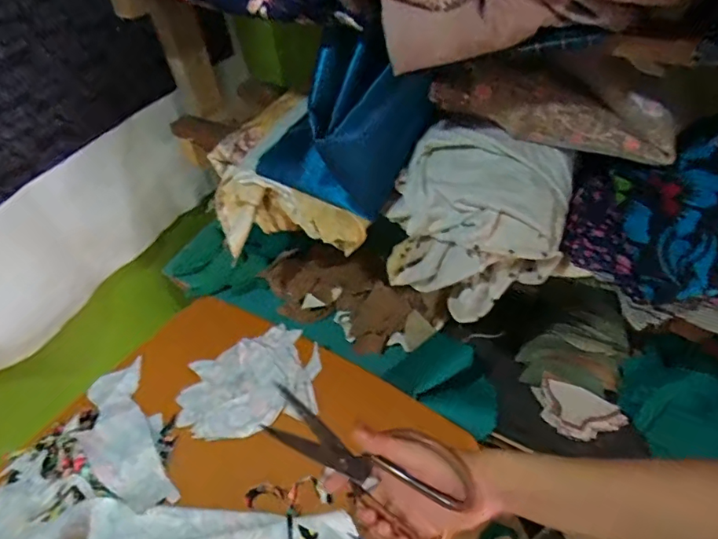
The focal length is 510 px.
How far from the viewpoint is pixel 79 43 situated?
0.741 m

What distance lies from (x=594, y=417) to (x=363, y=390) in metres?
0.301

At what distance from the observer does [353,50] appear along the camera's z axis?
0.530 m

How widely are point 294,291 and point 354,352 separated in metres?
0.150

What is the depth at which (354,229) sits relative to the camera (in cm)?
59.8

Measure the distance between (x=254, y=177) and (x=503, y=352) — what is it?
43.2cm

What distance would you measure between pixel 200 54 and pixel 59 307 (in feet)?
1.565

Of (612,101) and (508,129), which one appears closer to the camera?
(612,101)

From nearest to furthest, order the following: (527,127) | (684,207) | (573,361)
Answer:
(684,207) → (527,127) → (573,361)

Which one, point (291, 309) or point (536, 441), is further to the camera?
point (291, 309)

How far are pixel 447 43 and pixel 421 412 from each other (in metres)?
0.411

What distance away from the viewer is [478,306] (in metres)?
0.574

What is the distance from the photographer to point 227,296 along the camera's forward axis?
2.953 ft

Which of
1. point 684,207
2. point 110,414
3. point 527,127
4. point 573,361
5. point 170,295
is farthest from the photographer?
point 170,295

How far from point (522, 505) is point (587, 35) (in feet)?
1.209

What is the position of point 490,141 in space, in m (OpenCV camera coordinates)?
(0.141, -0.137, 0.547)

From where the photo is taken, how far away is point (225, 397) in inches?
25.26

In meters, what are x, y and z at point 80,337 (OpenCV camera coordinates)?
(-0.516, 0.126, 0.944)

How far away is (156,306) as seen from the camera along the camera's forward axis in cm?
101.3

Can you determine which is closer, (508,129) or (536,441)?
(508,129)

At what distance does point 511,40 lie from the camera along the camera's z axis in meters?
0.419

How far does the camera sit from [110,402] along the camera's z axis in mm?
651

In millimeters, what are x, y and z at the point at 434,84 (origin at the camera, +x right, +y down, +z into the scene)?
(83, -204, 560)
